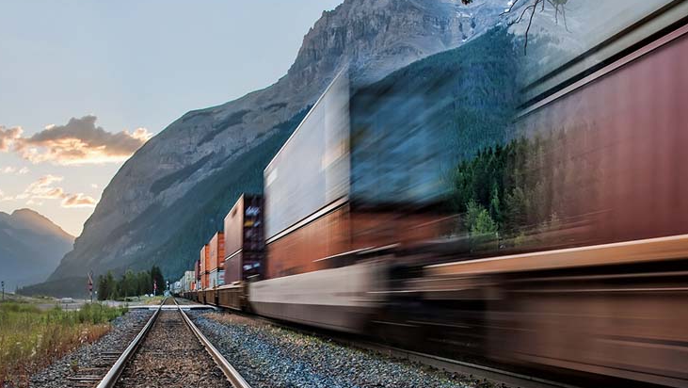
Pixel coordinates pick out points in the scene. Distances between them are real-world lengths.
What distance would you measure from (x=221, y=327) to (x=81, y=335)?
4.96 meters

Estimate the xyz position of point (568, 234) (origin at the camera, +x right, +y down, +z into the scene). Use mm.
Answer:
(1705, 306, 5364)

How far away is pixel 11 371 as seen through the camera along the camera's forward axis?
9.00 m

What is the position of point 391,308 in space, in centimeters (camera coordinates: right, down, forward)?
(62, 150, 913)

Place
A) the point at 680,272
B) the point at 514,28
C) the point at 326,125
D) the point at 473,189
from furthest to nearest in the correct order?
the point at 473,189
the point at 326,125
the point at 514,28
the point at 680,272

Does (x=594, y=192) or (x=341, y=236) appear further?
(x=341, y=236)

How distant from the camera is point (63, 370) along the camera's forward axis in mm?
9655

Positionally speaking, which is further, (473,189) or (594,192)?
(473,189)

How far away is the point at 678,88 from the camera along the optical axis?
4589mm

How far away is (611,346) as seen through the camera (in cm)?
480

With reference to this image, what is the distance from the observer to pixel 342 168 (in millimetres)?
10638

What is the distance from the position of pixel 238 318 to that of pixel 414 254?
17.3 meters

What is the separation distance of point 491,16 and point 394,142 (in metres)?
2.40

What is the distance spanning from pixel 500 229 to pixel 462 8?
15.1 ft

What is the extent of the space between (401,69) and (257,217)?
12.3 meters

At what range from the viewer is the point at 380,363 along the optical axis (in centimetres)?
992

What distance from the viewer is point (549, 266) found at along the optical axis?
214 inches

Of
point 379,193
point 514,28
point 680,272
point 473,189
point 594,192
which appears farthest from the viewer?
point 473,189

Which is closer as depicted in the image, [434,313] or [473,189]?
[434,313]

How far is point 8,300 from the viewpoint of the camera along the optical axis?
48835mm

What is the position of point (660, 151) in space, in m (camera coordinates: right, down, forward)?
(2.08, -0.28, 4.68)

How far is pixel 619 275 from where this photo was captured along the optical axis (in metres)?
4.69

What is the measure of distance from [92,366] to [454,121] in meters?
6.58
